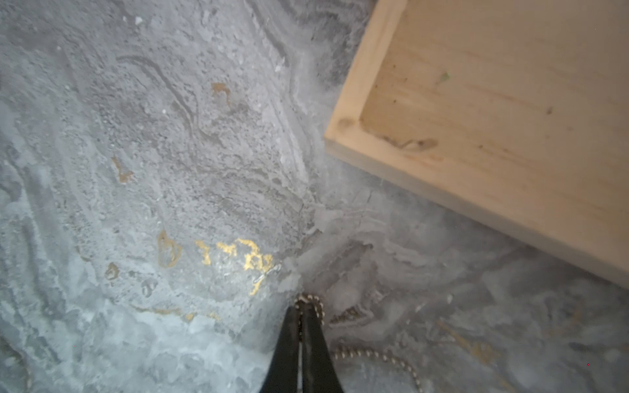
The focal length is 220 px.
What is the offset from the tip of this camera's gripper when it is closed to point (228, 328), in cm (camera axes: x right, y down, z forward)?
(-3.4, 0.6, 0.4)

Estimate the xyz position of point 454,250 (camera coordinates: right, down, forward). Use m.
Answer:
(0.059, 0.020, 0.085)

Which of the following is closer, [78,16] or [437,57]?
[437,57]

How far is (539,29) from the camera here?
7.6 cm

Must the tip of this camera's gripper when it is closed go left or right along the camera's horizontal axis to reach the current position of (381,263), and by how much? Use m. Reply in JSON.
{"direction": "right", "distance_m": 0.032}

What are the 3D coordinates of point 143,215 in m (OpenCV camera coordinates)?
(-0.075, 0.010, 0.103)

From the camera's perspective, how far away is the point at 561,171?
77 millimetres

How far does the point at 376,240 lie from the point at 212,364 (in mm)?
91

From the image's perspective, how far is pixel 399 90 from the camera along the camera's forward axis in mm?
84

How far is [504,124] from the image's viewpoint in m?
0.08

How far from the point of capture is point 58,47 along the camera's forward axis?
107 mm

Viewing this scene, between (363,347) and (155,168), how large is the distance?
4.61 inches

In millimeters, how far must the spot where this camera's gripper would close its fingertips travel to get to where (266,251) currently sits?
31

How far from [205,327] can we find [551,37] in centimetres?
17.0

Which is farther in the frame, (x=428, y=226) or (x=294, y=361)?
(x=428, y=226)

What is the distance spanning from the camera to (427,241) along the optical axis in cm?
8.6

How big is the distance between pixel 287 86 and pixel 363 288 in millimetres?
85

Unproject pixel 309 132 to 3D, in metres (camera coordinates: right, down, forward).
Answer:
(0.003, -0.024, 0.092)

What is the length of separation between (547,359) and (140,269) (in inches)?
6.74

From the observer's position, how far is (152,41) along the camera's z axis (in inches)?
3.97

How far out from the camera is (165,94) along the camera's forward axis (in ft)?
0.33

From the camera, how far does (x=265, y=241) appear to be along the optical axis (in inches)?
3.76

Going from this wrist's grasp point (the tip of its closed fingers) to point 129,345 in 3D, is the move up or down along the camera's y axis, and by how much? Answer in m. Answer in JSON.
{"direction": "down", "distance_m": 0.018}

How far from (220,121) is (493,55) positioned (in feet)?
0.35
